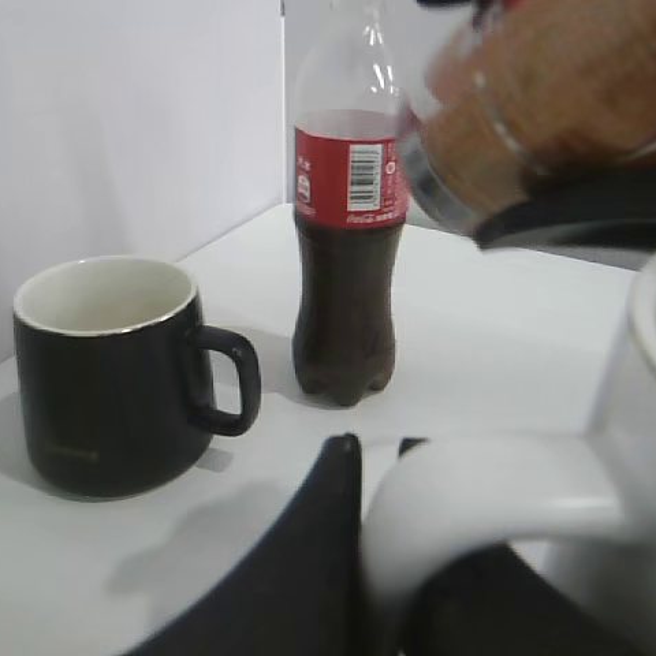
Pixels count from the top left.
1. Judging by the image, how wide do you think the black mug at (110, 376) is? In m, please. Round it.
~0.11 meters
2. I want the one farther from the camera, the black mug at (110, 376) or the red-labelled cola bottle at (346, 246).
The red-labelled cola bottle
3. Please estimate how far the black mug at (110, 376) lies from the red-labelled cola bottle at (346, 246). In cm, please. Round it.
~13 centimeters
